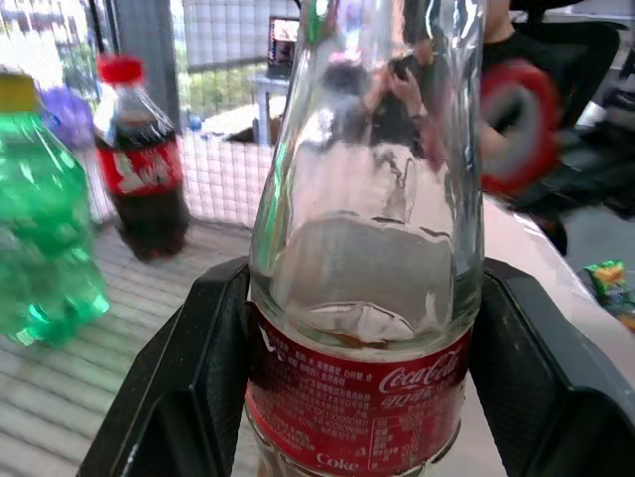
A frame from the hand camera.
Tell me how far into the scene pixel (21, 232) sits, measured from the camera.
0.202 metres
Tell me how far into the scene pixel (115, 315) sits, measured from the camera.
0.277 metres
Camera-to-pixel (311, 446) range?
0.075 metres
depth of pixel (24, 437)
0.195 metres
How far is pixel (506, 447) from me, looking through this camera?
0.069 metres
